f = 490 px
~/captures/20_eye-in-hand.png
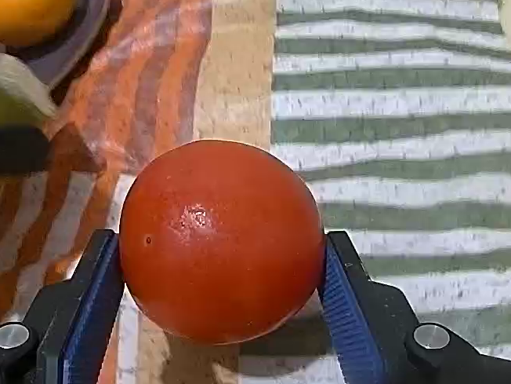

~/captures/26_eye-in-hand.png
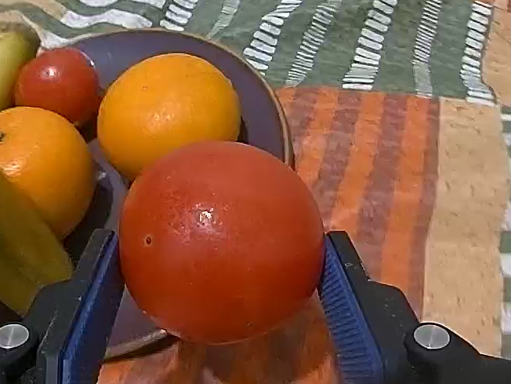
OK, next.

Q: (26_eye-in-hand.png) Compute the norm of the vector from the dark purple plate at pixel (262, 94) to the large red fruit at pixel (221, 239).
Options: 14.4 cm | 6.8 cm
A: 14.4 cm
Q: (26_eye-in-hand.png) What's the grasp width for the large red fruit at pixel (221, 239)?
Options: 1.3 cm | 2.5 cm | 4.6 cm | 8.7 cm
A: 4.6 cm
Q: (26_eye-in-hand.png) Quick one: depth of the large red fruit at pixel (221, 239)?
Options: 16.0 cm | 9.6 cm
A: 9.6 cm
